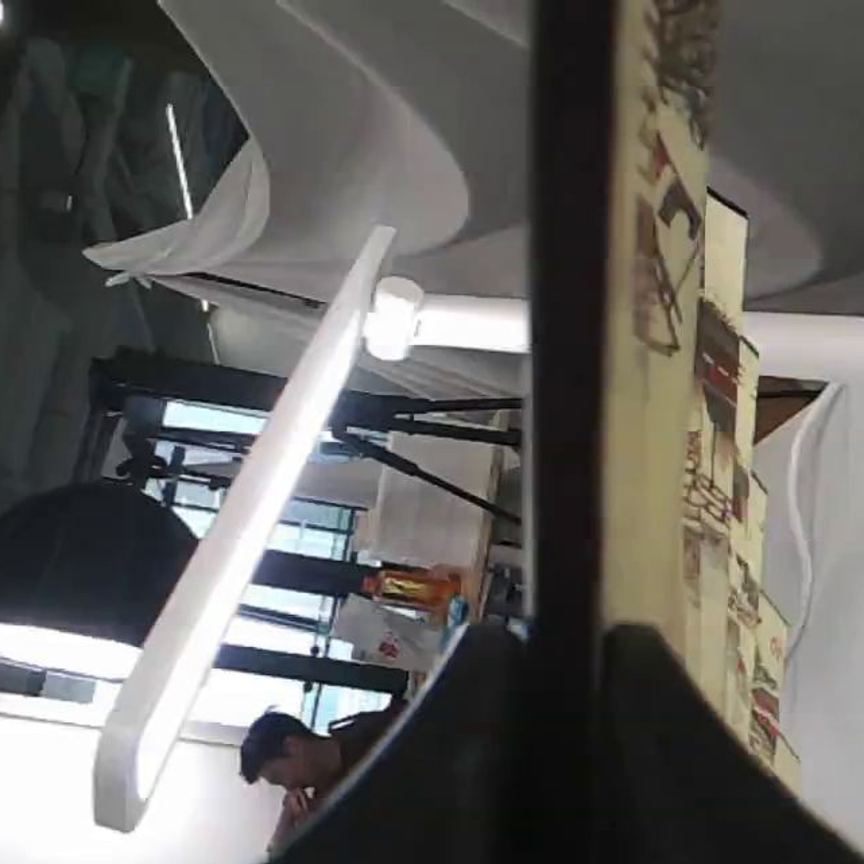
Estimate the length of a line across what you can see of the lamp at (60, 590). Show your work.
True size: about 59.4 cm
Endpoints: (21, 665), (115, 485)
Size in the image = sqrt((115 - 21)^2 + (665 - 485)^2) = 203 px
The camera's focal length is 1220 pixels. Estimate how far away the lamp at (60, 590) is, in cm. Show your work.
Depth = focal length * true size / size in the image = 1220 * 59.4 / 203 = 357.0 cm
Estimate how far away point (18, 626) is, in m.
3.485
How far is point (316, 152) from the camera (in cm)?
214.0
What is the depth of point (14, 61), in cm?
524.1
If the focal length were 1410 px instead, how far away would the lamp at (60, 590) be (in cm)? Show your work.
Depth = focal length * true size / size in the image = 1410 * 59.4 / 203 = 412.6 cm
